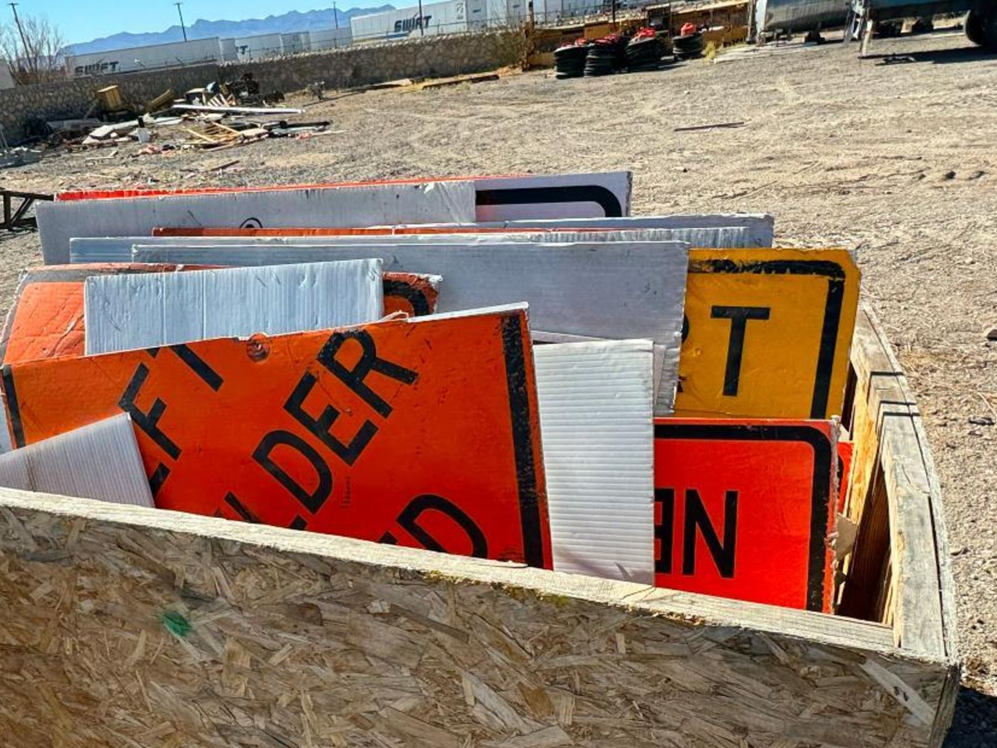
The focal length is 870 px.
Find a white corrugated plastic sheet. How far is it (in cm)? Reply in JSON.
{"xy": [509, 234], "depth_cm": 217.0}
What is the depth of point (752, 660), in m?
1.622
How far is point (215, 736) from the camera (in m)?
1.907
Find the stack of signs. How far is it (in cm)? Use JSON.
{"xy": [432, 372], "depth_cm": 188.2}
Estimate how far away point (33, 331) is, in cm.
227.8
